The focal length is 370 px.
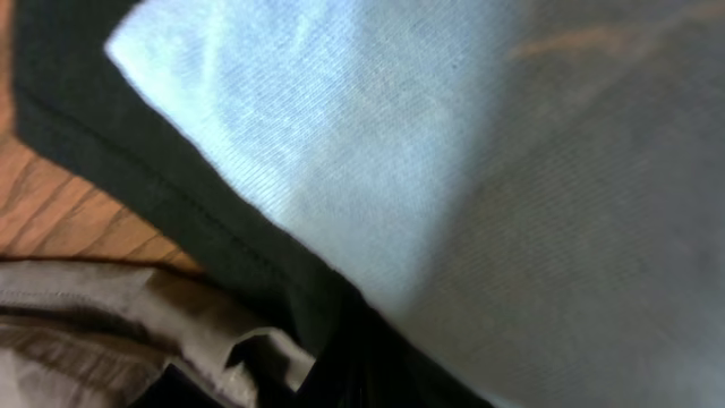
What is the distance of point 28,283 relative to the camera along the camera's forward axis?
0.447ft

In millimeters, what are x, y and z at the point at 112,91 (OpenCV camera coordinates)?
(-60, -27, 88)

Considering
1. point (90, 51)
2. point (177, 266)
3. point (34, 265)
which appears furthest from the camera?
point (34, 265)

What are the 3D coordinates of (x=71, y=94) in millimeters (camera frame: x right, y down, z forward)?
(-72, -27, 91)

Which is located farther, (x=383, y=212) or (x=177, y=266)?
(x=177, y=266)

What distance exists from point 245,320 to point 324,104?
0.057 m

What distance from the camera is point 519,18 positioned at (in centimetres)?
5.4

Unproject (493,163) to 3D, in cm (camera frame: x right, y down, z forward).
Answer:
(2.3, -0.7, 6.3)

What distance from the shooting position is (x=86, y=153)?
0.322 feet

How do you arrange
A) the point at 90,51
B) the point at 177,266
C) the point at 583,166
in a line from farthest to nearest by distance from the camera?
the point at 177,266 → the point at 90,51 → the point at 583,166

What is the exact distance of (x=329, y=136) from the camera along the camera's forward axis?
0.224 ft

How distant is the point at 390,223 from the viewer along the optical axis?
7.2 centimetres

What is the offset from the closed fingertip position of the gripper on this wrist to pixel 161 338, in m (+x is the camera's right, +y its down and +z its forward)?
(-0.051, 0.001, 0.000)

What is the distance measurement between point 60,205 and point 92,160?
0.037 meters

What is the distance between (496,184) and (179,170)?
0.252 feet

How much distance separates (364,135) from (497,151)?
0.023 meters

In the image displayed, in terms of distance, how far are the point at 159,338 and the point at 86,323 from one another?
0.152 feet

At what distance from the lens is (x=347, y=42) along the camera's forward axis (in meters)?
0.061

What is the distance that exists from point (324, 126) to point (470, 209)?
0.101 ft

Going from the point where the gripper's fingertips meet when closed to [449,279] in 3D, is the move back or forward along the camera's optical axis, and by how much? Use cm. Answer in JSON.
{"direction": "back", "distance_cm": 2.2}

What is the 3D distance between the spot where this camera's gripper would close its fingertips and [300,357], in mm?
17

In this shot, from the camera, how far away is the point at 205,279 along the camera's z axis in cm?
11.0

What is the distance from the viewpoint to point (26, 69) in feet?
0.298

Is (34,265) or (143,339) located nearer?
(143,339)

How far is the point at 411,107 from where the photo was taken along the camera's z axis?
0.063 metres

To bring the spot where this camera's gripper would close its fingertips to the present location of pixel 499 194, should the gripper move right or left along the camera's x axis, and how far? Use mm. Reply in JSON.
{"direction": "right", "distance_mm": 25}

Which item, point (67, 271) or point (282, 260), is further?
point (67, 271)
